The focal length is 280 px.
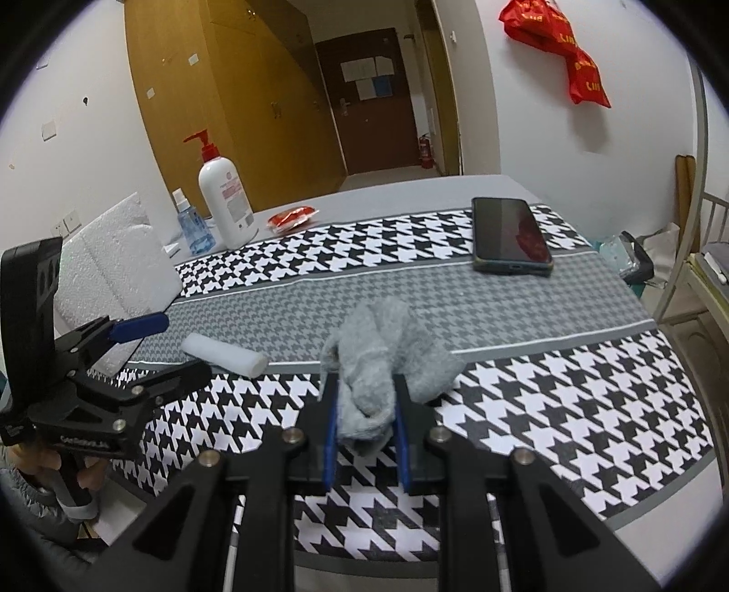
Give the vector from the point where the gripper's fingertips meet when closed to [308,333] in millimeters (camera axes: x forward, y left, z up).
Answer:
(89, 46, 18)

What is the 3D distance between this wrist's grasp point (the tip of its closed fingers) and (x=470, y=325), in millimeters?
98

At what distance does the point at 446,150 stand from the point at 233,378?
2789 millimetres

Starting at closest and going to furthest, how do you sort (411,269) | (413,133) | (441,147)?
(411,269), (441,147), (413,133)

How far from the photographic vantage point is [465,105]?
1.258 m

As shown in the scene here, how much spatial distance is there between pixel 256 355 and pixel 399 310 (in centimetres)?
12.0

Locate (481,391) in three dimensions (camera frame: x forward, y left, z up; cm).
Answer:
(14.9, -6.8, -4.8)

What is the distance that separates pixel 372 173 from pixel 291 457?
3.831 metres

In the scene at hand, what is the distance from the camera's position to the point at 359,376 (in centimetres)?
11.6

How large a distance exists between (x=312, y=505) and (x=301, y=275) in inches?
8.71

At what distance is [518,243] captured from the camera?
9.18 inches

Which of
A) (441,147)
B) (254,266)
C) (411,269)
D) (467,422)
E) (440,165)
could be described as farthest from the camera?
(440,165)

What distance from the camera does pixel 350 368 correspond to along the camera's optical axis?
0.119m

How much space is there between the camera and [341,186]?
3.216m

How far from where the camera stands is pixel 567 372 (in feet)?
0.457

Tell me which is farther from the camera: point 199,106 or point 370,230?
point 199,106

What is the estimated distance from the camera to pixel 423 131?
120.78 inches

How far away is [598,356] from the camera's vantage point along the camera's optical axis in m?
0.138

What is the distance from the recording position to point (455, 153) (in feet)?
7.473

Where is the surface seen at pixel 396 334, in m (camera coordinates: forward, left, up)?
(0.130, -0.015, -0.012)

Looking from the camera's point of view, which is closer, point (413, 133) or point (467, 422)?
point (467, 422)

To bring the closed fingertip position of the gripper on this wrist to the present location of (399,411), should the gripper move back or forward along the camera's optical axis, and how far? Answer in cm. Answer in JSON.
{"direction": "back", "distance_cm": 3.6}

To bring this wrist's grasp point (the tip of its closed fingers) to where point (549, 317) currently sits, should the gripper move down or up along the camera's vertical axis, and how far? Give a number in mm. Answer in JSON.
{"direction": "up", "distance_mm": 31}

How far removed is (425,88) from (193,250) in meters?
3.225

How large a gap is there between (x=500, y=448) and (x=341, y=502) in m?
0.086

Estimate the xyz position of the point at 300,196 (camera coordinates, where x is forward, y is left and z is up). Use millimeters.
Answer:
(2025, 502, 888)
